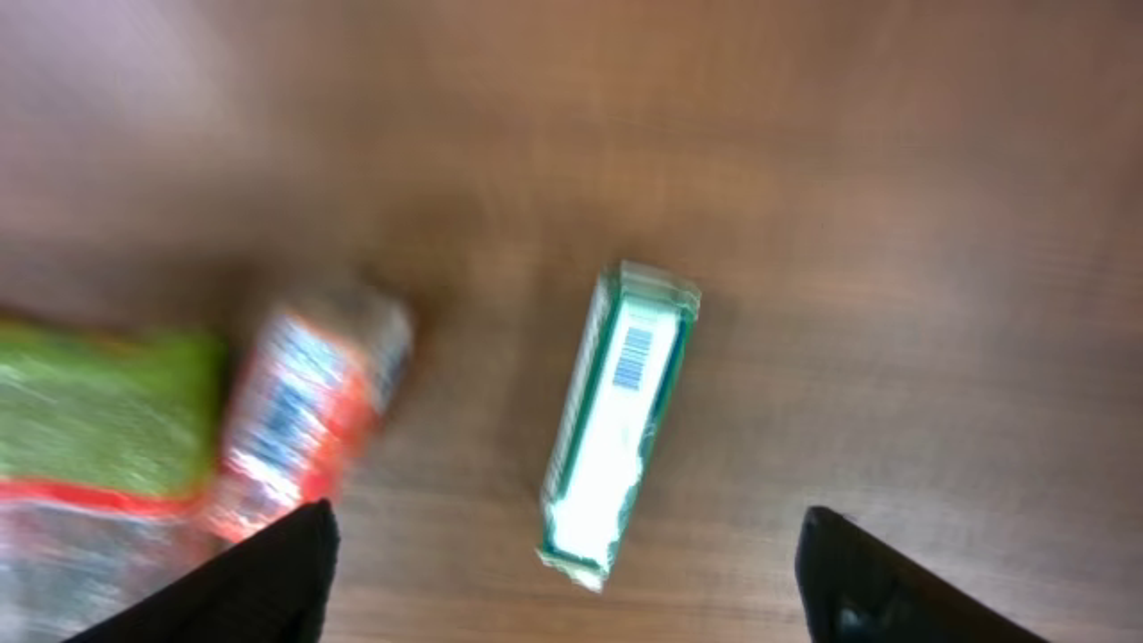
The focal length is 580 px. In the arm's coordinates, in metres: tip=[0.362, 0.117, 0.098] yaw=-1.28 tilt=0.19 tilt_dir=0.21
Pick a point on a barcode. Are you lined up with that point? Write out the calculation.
Barcode: at (636, 342)
Where the gripper would land: (562, 343)
Error right in the picture ≈ 0.022 m
Error up in the picture ≈ 0.010 m
Picture right, in the arm's axes = (cos(yaw), sin(yaw)) = (cos(-1.28), sin(-1.28)) = (0.287, -0.958)
Picture up, in the arm's axes = (-sin(yaw), cos(yaw)) = (0.958, 0.287)
Move = error right × picture right + error up × picture up = 0.022 × (0.287, -0.958) + 0.010 × (0.958, 0.287) = (0.016, -0.018) m
Goal = tip + move = (0.362, 0.117) + (0.016, -0.018) = (0.378, 0.099) m
Distance to move = √(0.016² + (-0.018)²) = 0.024 m
Lined up (within 0.02 m)? 0.024 ≥ 0.02, so no
